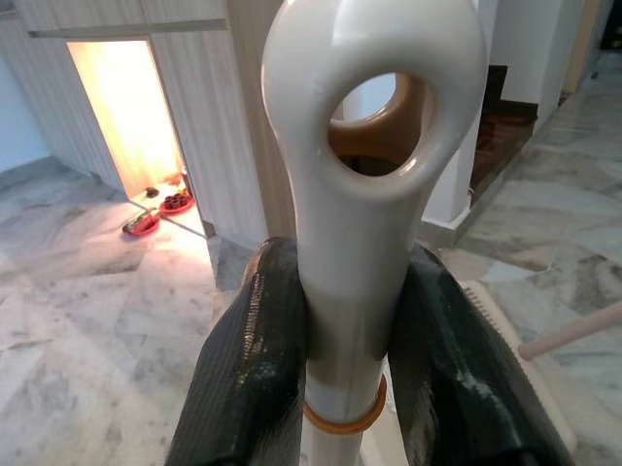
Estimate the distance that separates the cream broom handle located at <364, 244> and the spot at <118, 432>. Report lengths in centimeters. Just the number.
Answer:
112.6
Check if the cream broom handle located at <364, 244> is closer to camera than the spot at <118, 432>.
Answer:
yes
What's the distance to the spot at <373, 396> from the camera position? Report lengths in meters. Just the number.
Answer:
0.100
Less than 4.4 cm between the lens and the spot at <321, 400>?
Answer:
no
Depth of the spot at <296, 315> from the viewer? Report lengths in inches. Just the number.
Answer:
2.7
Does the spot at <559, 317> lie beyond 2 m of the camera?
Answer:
no
